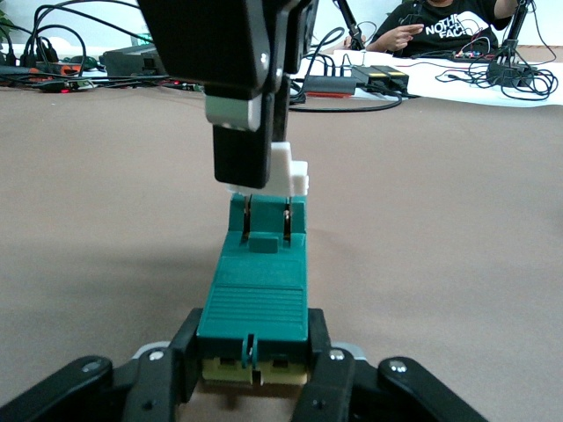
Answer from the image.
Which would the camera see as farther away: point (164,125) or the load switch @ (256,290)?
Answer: Point (164,125).
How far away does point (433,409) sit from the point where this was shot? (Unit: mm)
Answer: ~89 millimetres.
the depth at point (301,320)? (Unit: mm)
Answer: ~134 millimetres.
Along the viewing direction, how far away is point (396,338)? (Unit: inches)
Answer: ~6.4 inches.
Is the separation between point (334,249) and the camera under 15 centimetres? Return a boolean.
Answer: False
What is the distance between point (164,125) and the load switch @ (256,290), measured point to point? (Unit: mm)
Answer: ~353 millimetres.
